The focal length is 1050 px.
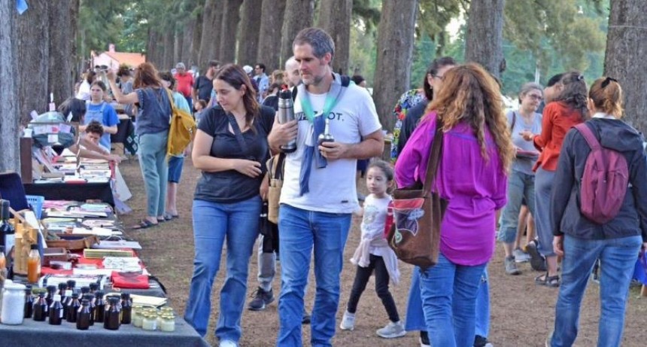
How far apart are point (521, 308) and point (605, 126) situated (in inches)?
123

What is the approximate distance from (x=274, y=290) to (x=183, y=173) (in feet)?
38.6

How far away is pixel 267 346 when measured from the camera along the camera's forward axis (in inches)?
298

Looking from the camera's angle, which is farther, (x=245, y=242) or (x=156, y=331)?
(x=245, y=242)

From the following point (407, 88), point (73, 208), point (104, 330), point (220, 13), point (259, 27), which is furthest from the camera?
point (220, 13)

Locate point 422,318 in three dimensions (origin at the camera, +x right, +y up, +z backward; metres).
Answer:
(0.67, -0.99, -7.15)

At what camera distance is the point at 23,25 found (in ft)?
51.0

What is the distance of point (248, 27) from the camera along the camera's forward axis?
34.5m

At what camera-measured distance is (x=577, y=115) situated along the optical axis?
956 cm

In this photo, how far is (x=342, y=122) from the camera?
20.6 feet

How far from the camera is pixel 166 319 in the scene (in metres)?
5.12

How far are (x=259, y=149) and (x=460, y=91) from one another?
1.97 meters

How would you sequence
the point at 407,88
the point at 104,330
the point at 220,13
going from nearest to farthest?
the point at 104,330
the point at 407,88
the point at 220,13

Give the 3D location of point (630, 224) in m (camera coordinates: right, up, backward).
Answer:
(1.92, -0.32, -6.56)

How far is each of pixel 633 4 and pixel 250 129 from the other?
18.5ft

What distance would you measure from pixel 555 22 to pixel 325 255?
104 ft

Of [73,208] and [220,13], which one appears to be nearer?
[73,208]

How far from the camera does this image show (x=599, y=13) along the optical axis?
27.0 meters

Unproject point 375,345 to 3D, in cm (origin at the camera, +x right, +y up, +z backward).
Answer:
(38, -127, -773)

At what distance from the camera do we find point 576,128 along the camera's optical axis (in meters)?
6.64

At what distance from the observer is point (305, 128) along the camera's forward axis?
20.7 ft

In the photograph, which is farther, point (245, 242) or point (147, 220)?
point (147, 220)

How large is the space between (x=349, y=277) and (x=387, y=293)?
2844mm
